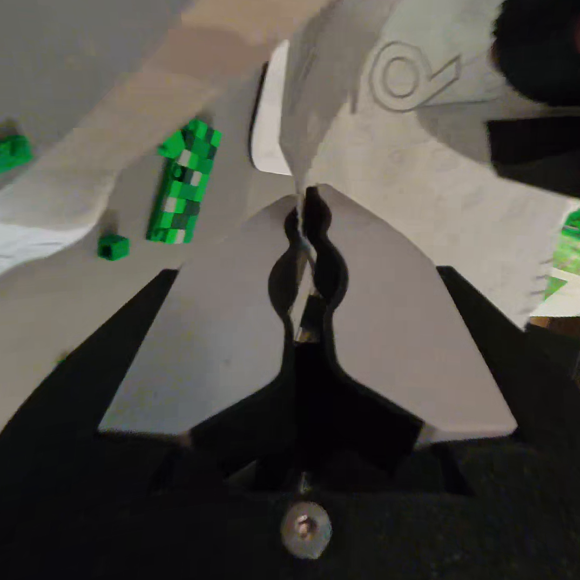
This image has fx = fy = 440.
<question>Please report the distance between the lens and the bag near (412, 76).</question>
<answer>116 millimetres.</answer>
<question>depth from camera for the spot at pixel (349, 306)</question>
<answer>86 millimetres.</answer>
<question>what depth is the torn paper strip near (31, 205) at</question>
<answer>148 millimetres.</answer>
